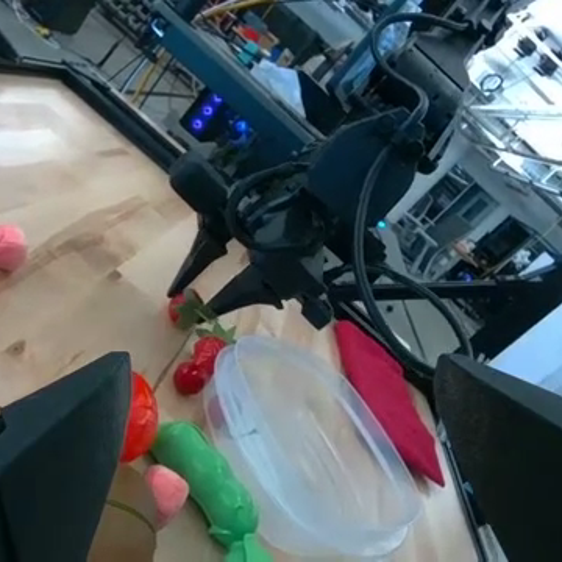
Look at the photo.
- pointing at the green elongated toy vegetable at (184, 453): required horizontal and vertical move
- Lining the jaws up with the green elongated toy vegetable at (184, 453) requires a translation of 4.6 cm to the left and 15.6 cm down.
- pointing at the strawberry at (192, 377): required horizontal and vertical move
- Lining the jaws up with the strawberry at (192, 377) requires a translation of 4.9 cm to the left and 15.3 cm down.
- Approach-axis distance from fingertips to the strawberry at (192, 377), please.
- The along-axis distance from the fingertips to the strawberry at (192, 377) works out to 26.2 cm.
- tool tip to the pink ball at (2, 250), distance please
- The straight-line distance between the gripper tips and the pink ball at (2, 250) is 31.5 cm.
- How far must I push the gripper forward so the fingertips line up with the green elongated toy vegetable at (184, 453)?
- Projected onto the approach axis, the distance from the fingertips to the green elongated toy vegetable at (184, 453) comes to 17.1 cm.
